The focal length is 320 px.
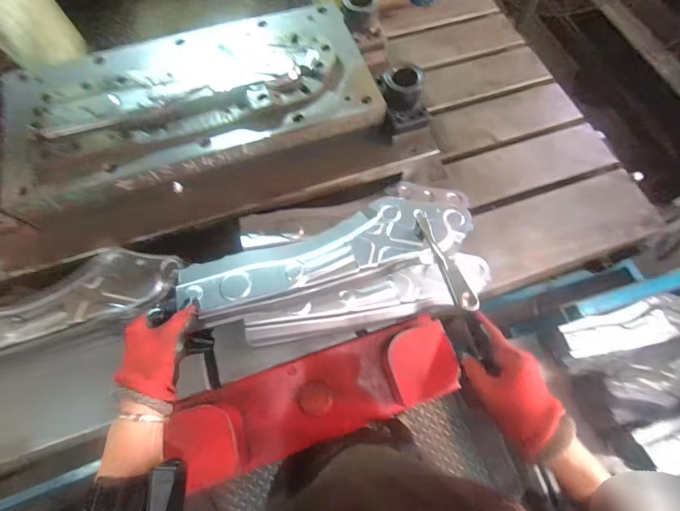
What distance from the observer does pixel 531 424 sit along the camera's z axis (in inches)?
12.53

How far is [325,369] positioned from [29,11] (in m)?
1.260

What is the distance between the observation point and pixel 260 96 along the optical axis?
1.802 ft

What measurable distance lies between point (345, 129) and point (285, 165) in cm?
13.3

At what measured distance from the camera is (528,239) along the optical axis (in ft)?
2.438

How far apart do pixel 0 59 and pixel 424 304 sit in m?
1.136

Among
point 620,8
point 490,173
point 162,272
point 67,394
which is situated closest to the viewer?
point 162,272

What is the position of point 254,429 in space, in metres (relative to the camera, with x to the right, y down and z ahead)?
(-0.155, 0.315, 0.587)

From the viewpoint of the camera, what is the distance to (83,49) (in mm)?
1135

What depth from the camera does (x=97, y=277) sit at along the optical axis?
0.520m

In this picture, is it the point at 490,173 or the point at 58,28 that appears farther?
the point at 58,28

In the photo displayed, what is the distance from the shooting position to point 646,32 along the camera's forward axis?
1844 mm

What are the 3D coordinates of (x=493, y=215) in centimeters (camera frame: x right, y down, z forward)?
(34.0, -8.9, 71.5)

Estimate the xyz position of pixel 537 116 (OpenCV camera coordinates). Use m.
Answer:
(0.507, -0.357, 0.834)

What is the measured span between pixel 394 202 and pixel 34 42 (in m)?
1.128

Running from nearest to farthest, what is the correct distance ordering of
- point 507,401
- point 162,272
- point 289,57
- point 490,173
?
1. point 507,401
2. point 162,272
3. point 289,57
4. point 490,173

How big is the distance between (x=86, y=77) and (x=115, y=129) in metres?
0.136

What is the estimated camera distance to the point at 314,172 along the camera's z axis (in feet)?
2.099

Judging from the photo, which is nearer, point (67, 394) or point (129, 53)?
point (129, 53)

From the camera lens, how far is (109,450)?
331 mm

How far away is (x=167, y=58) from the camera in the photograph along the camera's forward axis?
589 mm

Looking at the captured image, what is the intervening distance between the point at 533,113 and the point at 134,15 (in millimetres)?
1426
